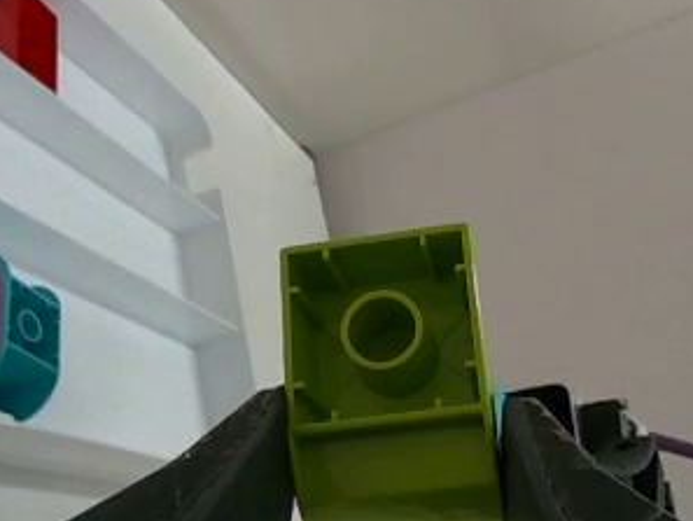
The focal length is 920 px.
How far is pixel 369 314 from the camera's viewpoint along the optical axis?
0.485 feet

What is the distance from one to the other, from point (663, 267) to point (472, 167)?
9.11 inches

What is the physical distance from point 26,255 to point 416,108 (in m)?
0.62

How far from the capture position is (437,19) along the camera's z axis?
2.879ft

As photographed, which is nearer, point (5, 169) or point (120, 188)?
point (5, 169)

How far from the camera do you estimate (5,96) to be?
466 mm

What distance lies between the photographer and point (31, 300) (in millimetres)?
378

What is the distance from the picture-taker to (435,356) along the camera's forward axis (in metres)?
0.15

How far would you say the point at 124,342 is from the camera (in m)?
0.51

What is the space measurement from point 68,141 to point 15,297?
0.519 ft

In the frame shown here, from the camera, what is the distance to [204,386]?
57.7 cm

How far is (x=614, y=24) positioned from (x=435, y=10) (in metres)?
0.20

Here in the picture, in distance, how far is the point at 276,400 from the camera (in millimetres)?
141

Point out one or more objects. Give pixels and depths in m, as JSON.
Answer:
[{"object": "lime brick", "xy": [381, 353], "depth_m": 0.152}]

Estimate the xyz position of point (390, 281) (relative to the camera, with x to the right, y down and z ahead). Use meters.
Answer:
(0.008, 0.004, 0.155)

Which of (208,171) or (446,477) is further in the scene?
(208,171)

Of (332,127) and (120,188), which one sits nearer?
(120,188)

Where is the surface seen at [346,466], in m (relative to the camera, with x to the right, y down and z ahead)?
(0.000, 0.031, 0.138)
